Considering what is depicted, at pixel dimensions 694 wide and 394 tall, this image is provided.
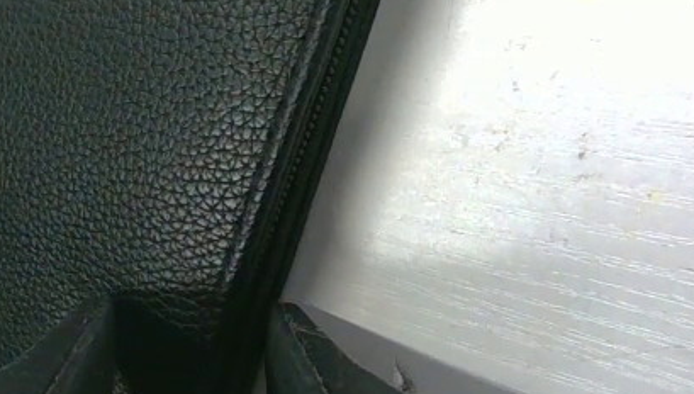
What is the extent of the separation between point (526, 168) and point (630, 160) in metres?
0.015

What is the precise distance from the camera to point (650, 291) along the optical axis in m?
0.116

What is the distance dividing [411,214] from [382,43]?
31mm

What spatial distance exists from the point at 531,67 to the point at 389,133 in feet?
0.087

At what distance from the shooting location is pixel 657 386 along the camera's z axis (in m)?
0.116

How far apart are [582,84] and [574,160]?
12mm

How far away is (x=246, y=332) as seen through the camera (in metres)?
0.141

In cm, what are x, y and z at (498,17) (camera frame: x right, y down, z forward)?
(2.4, -2.9, 12.7)

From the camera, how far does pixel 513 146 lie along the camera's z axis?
0.126 meters

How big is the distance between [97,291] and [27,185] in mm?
32

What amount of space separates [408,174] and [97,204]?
0.065 metres

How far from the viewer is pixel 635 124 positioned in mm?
117

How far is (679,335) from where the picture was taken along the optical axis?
0.375 feet

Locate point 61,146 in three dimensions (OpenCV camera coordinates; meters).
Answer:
(-0.063, -0.011, 0.156)

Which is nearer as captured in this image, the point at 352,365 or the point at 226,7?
the point at 352,365

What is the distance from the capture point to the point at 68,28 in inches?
6.04

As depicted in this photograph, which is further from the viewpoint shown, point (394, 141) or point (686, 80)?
point (394, 141)

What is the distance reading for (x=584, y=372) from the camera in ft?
0.398

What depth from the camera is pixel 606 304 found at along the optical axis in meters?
0.119

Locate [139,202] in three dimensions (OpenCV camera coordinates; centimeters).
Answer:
(-4.2, 0.1, 14.5)
